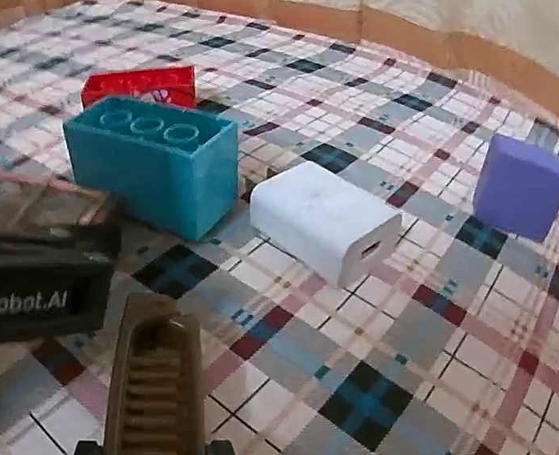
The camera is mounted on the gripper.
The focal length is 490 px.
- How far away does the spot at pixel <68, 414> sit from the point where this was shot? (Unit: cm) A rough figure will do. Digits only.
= 13
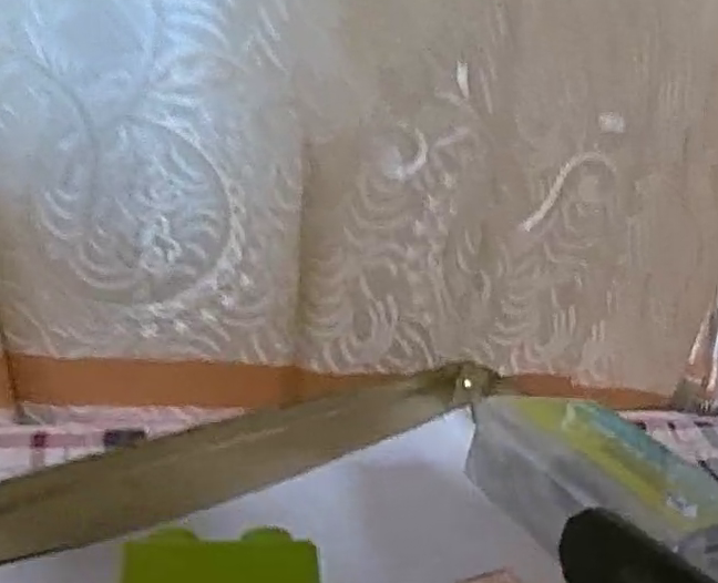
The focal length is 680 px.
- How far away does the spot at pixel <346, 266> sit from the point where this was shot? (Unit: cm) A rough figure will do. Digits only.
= 35
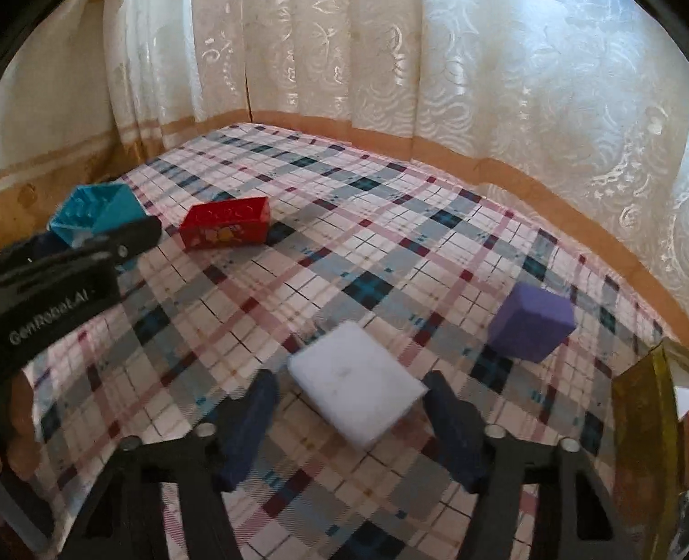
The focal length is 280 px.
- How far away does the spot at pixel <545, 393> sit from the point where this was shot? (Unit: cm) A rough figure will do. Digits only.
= 12
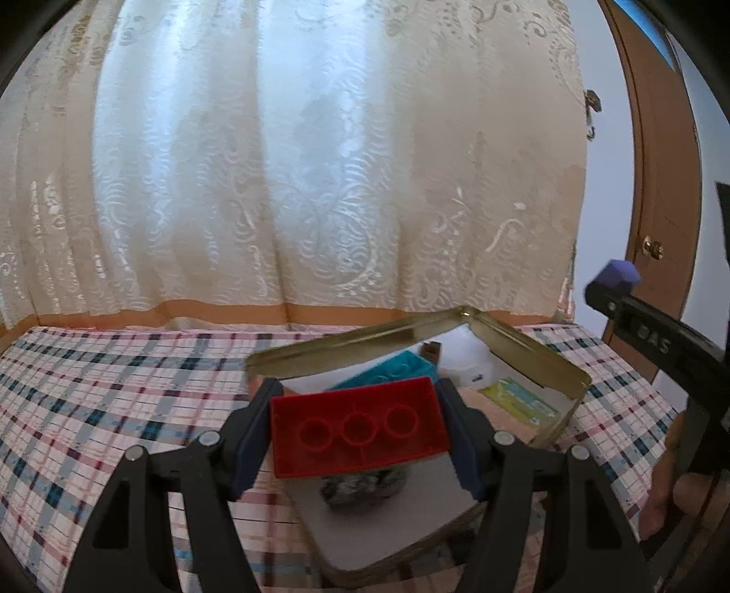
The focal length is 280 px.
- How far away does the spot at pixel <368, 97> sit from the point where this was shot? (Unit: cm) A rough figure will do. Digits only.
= 24
